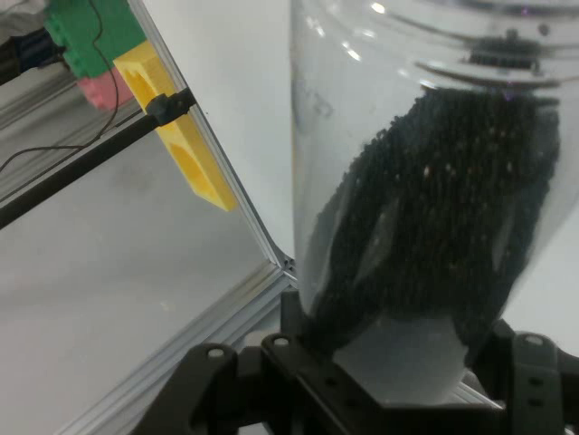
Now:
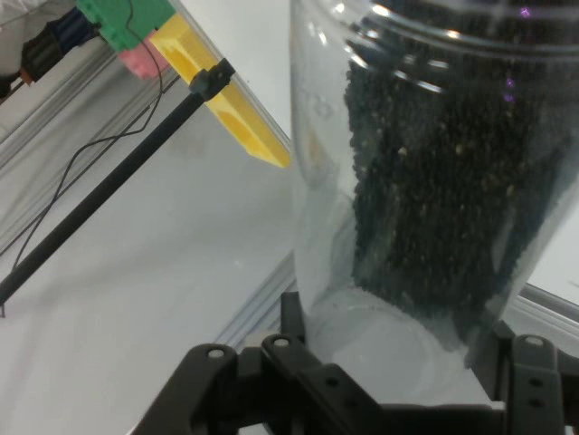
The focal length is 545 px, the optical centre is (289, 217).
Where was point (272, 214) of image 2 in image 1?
[208, 259]
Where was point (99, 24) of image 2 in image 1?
[65, 48]
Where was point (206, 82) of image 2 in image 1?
[164, 106]
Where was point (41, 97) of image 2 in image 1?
out of view
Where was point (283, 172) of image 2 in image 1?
[226, 220]
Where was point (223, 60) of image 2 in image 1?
[186, 89]
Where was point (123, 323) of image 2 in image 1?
[25, 353]
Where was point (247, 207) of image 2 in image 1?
[183, 248]
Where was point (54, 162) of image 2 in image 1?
out of view
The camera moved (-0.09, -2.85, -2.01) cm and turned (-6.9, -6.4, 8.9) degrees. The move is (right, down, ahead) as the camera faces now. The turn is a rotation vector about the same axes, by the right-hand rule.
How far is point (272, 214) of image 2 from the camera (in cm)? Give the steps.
Same point in image 1: (208, 259)
Lens distortion: small
With the camera's turn undone = (208, 259) rotated by (6.9, 6.4, -8.9) degrees = (272, 201)
Parallax in y = 201 − 214 = -13 px
Pixels from centre = 201 − 217 = -16 px
Depth = (focal length × move down − pixels from centre × move ahead) / parallax = (545 × (-2.85) − (-16) × (-2.01)) / (-13) = (-1553.25 − 32.16) / (-13) = -1585.41 / (-13) = 122.0 cm
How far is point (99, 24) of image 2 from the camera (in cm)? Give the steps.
Same point in image 1: (65, 48)
Lens distortion: small
With the camera's turn undone = (65, 48) rotated by (6.9, 6.4, -8.9) degrees = (98, 15)
Parallax in y = 15 − 24 = -9 px, too small to triangulate
Depth ≈ 203.5 cm
